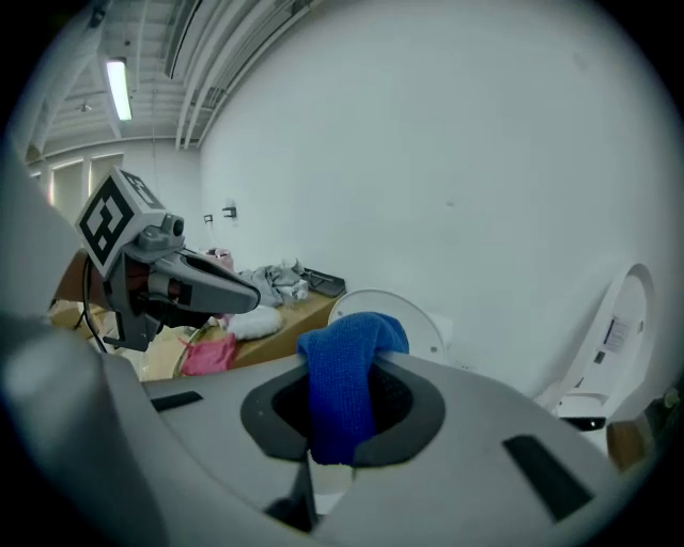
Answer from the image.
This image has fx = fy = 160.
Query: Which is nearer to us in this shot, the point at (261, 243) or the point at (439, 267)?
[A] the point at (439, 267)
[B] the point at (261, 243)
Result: A
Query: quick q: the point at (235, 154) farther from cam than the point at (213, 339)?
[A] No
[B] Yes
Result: B
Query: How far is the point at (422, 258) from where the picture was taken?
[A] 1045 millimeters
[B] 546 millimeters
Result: B
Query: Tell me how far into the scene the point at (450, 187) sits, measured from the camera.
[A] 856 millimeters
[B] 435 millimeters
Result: B
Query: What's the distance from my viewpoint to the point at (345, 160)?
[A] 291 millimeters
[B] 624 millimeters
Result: B
